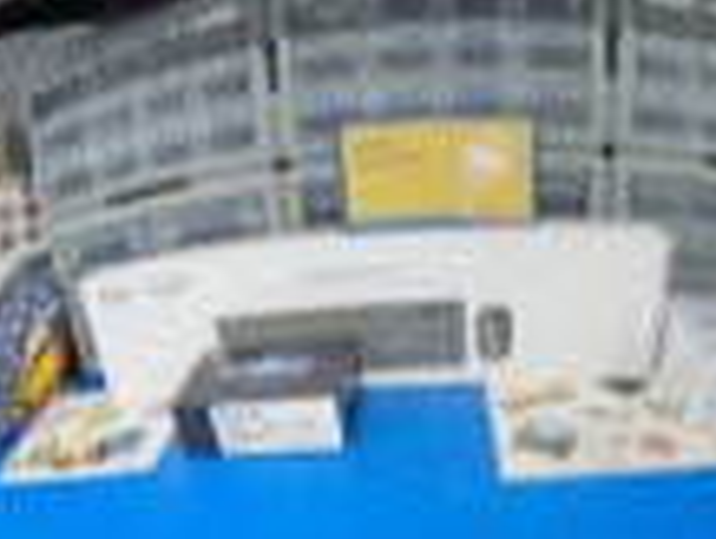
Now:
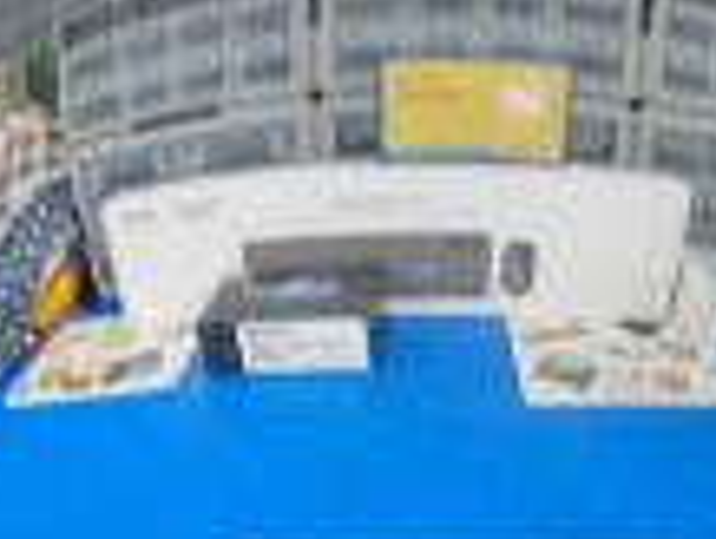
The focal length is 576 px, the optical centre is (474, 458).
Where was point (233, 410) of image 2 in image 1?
[212, 490]
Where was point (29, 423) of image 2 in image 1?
[18, 502]
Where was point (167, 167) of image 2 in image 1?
[141, 242]
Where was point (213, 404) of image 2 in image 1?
[193, 483]
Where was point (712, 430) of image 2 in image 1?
[699, 492]
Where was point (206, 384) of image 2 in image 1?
[186, 464]
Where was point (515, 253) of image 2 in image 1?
[490, 317]
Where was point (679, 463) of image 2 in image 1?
[663, 532]
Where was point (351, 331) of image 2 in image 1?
[323, 411]
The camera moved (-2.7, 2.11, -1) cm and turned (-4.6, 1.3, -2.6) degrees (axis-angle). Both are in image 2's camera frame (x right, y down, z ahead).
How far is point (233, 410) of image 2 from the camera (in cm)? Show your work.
Match in image 1: (212, 490)
Lens distortion: too large to triangulate
Estimated depth ≈ 41.5 cm
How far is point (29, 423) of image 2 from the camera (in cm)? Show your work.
Match in image 1: (18, 502)
Lens distortion: too large to triangulate
Estimated depth ≈ 40.3 cm
